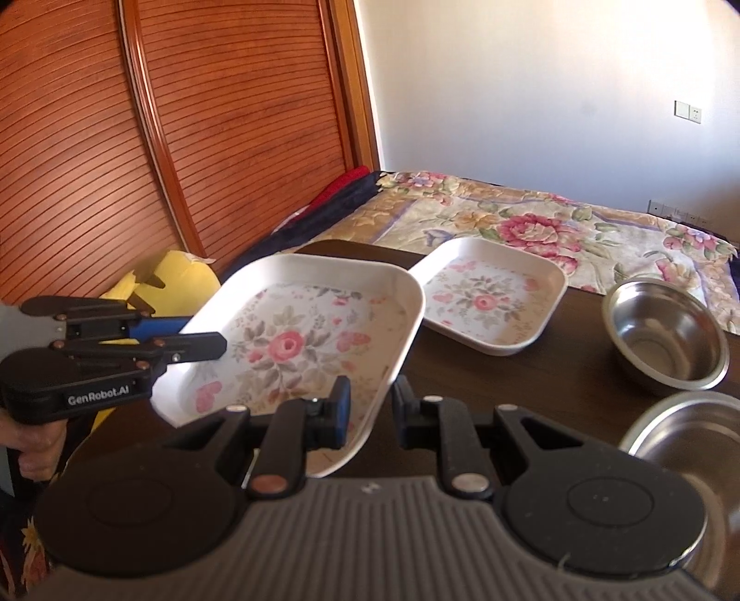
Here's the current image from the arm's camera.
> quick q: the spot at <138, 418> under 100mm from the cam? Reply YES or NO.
NO
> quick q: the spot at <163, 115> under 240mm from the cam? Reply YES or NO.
NO
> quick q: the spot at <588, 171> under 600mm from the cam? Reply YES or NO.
NO
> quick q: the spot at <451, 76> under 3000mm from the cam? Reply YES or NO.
YES
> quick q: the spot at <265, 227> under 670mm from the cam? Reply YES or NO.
NO
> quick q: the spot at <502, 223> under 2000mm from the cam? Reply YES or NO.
YES
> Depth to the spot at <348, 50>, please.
Looks like 1613mm.
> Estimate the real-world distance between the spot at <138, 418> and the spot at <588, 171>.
Approximately 2039mm.
